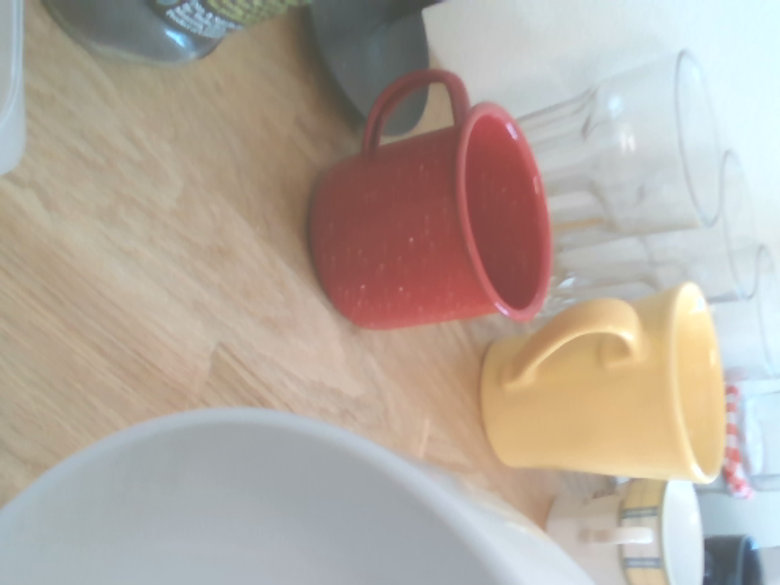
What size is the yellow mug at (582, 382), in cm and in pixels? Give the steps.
Physical span ≈ 13.4 cm
Endpoints: (481, 382), (722, 382)
Span in the image = 722 - 481 = 241 px
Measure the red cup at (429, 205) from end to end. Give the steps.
Physical span ≈ 10.8 cm
Endpoints: (421, 71), (436, 321)
Span in the image = √((436 - 421)² + (321 - 71)²) = 250 px
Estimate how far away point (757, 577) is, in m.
0.63
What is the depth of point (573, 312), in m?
0.46
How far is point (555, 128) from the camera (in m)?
0.49
